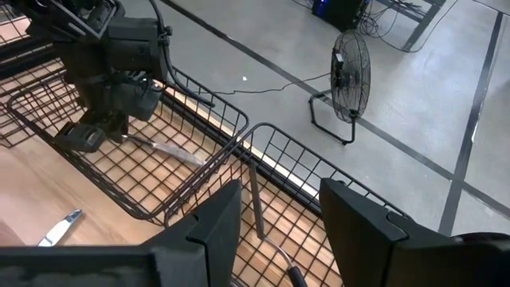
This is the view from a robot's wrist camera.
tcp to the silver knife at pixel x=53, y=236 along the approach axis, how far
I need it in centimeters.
20.6 cm
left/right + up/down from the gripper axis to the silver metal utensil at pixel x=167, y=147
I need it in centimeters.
18.9 cm to the left / 12.6 cm down
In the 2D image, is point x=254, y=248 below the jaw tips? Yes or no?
yes
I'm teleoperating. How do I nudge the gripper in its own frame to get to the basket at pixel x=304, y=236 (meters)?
0.065 m to the right / 0.251 m down / 0.265 m forward
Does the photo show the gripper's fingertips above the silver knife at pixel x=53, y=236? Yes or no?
yes
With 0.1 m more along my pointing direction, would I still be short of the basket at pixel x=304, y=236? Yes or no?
yes
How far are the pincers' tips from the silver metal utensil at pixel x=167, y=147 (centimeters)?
43.1 cm
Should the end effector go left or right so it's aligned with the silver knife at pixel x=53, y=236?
left
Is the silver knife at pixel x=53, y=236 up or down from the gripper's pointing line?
down
